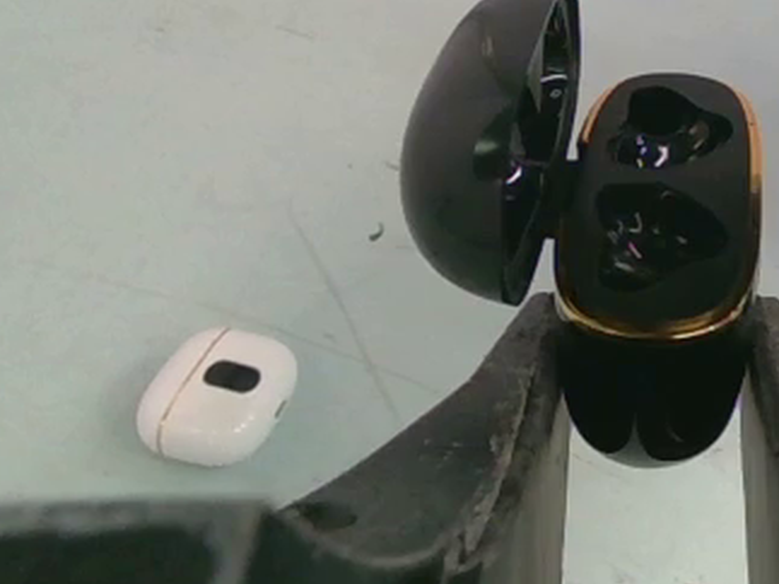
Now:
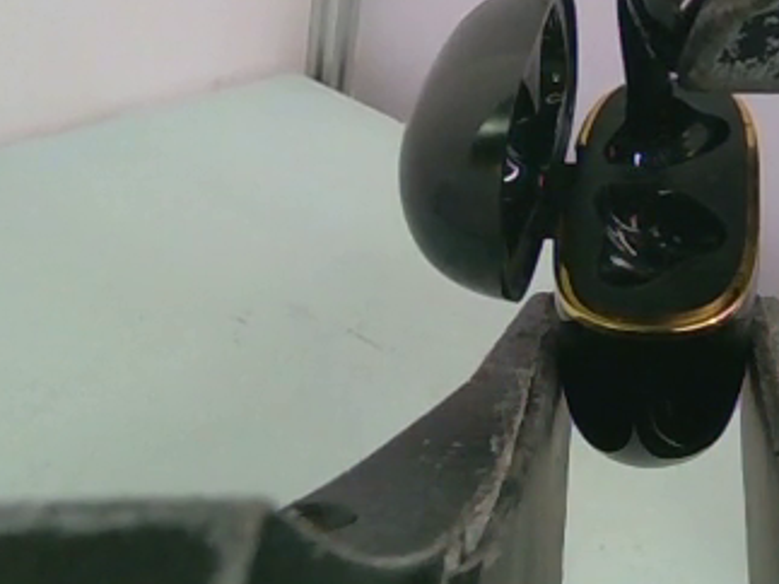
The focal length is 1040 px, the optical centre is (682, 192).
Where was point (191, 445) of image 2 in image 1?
[129, 144]
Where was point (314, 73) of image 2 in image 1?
out of view
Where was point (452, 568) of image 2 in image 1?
on the gripper
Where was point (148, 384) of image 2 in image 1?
[70, 96]
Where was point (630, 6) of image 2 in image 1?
moved
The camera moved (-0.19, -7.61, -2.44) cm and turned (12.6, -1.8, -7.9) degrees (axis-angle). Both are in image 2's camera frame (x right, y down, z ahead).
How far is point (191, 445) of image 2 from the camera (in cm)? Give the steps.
Match in image 1: (129, 144)
Lens distortion: small
Without the rotation = (129, 144) rotated by (-12.6, 1.8, 7.9) degrees = (163, 299)
Parallax in y = 299 - 445 = -146 px
Pixels from centre = 299 - 192 = 107 px
Depth = (focal length * move down - pixels from centre * move ahead) / parallax = (1040 * (-7.61) - 107 * (-2.44)) / (-146) = (-7914.4 - (-261.08)) / (-146) = -7653.32 / (-146) = 52.4 cm
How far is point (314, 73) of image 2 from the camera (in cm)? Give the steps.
Match in image 1: out of view, so can't triangulate
Estimated depth: about 95.3 cm
